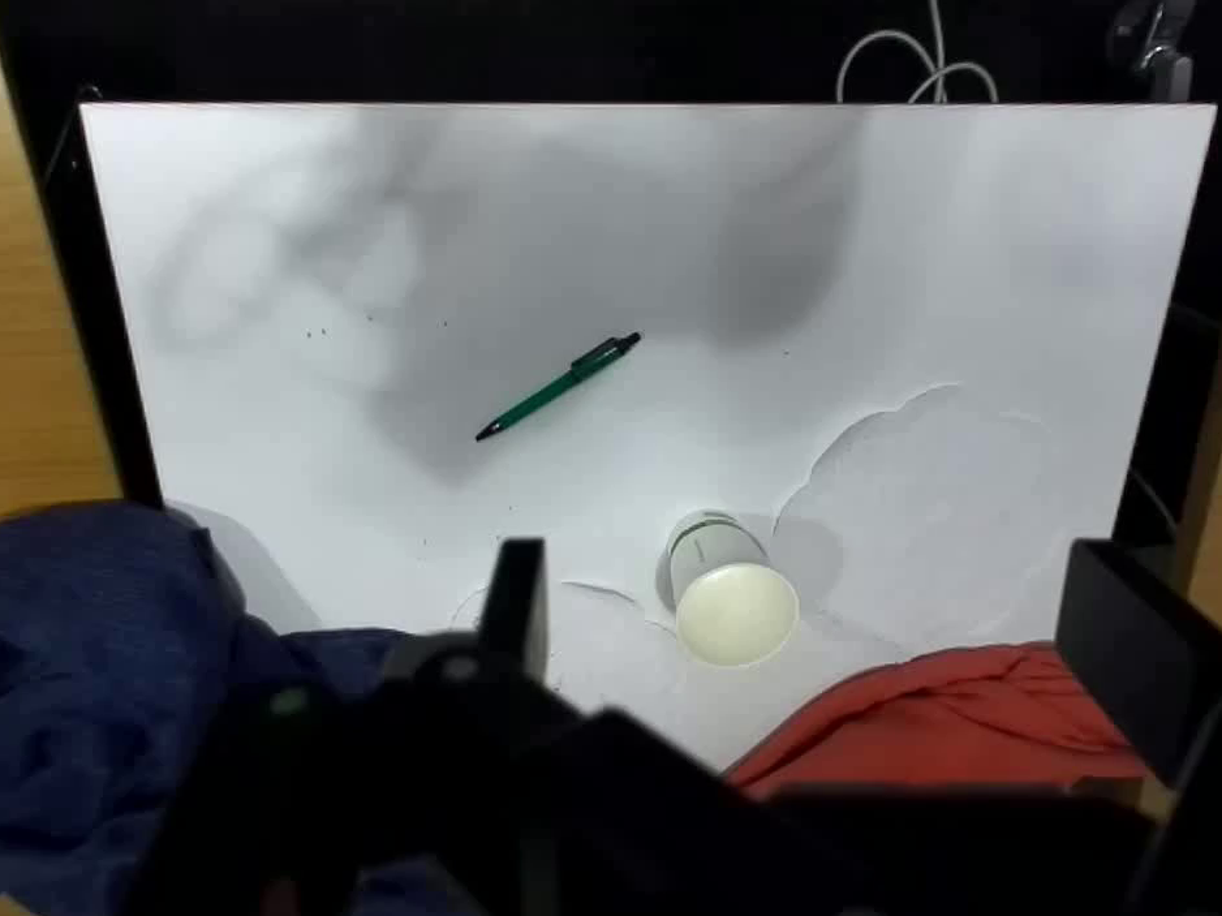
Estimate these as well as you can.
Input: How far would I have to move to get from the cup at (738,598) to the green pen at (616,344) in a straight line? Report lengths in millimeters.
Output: 200 mm.
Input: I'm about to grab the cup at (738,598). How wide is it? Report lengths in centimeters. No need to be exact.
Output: 8 cm.
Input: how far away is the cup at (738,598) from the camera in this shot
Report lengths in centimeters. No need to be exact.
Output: 66 cm.
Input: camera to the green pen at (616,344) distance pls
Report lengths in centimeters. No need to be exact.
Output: 69 cm.
